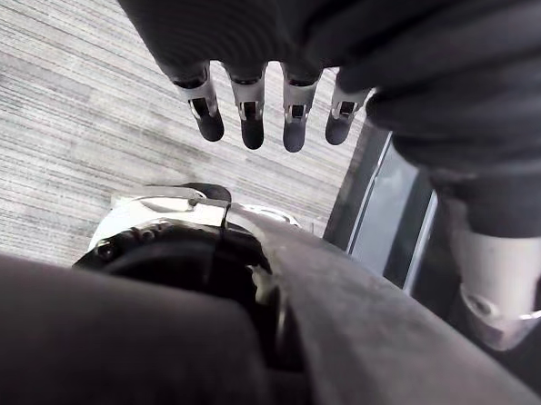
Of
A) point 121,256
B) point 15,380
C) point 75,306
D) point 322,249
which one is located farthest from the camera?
point 121,256

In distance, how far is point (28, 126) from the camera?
0.521 meters

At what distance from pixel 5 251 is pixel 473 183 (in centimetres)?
70.6

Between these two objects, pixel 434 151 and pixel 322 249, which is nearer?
pixel 434 151

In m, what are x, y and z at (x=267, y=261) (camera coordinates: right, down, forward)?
(-0.001, 0.022, 0.103)

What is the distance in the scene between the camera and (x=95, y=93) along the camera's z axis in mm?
547

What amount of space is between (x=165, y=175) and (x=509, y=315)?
59.9 centimetres

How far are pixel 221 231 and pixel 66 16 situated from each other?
24.39 inches

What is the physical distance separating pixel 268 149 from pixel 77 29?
418 millimetres

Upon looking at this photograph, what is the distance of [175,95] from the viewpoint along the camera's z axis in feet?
1.929

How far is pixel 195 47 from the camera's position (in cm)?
8.4

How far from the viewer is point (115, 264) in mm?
138

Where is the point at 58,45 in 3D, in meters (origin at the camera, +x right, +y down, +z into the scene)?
(-0.382, -0.283, 0.525)

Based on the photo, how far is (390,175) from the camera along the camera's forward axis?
597 millimetres

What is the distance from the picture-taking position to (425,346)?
0.189 ft

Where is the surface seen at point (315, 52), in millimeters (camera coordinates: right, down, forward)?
(11, -37, 68)

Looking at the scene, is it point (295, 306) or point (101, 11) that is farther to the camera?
point (101, 11)

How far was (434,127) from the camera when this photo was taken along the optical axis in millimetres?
60

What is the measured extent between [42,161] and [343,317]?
0.648 meters

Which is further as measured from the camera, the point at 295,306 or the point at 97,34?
the point at 97,34

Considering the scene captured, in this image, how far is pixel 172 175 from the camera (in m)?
0.599

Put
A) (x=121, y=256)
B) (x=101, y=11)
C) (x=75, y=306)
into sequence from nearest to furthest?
(x=75, y=306) < (x=121, y=256) < (x=101, y=11)

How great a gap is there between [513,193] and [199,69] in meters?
0.101
